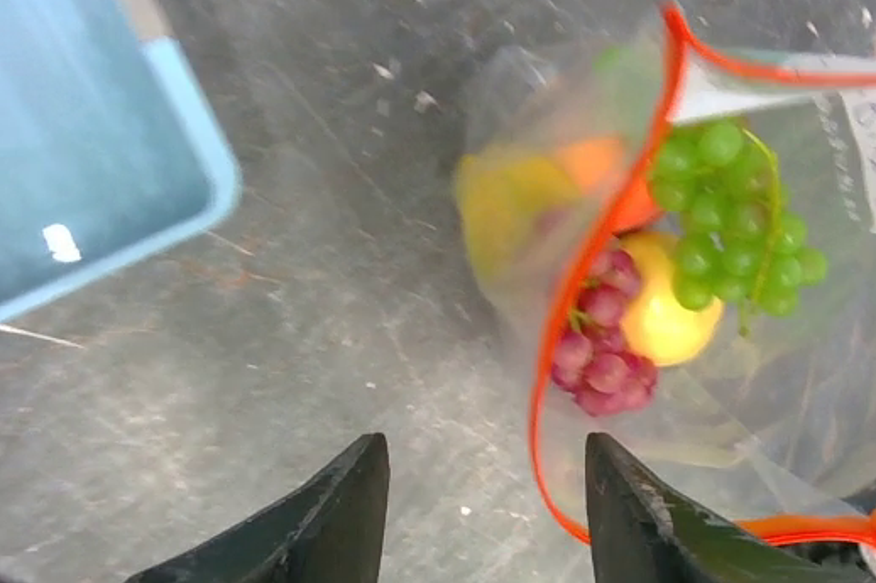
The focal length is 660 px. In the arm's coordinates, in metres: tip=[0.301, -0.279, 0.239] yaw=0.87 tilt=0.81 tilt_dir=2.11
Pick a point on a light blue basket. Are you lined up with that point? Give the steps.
Light blue basket: pixel (87, 156)
Going straight down, the gripper lands at: (354, 349)
Offset right in the image ~ -0.120 m
Offset up in the image ~ 0.095 m
Image right, in the arm's axes = (cos(yaw), sin(yaw)) = (cos(0.87), sin(0.87)) = (0.645, 0.764)
Image up, in the arm's axes = (-sin(yaw), cos(yaw)) = (-0.764, 0.645)
Move = offset right * image right + offset up * image up = -0.120 * (0.645, 0.764) + 0.095 * (-0.764, 0.645) = (-0.150, -0.030) m
Target = tip + move = (0.301, -0.279) + (-0.150, -0.030) = (0.151, -0.309) m
Length of the move = sqrt((-0.150)**2 + (-0.030)**2) = 0.153 m
Lined up (within 0.02 m)? 0.153 >= 0.02, so no
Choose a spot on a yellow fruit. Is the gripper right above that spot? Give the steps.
Yellow fruit: pixel (665, 333)
Going straight down, the gripper lands at: (354, 349)
Offset right in the image ~ 0.132 m
Offset up in the image ~ 0.011 m
Image right, in the arm's axes = (cos(yaw), sin(yaw)) = (cos(0.87), sin(0.87)) = (0.645, 0.764)
Image up, in the arm's axes = (-sin(yaw), cos(yaw)) = (-0.764, 0.645)
Move = offset right * image right + offset up * image up = 0.132 * (0.645, 0.764) + 0.011 * (-0.764, 0.645) = (0.077, 0.108) m
Target = tip + move = (0.301, -0.279) + (0.077, 0.108) = (0.378, -0.171) m
Length of the move = sqrt(0.077**2 + 0.108**2) = 0.133 m
Lined up (within 0.02 m)? 0.133 >= 0.02, so no
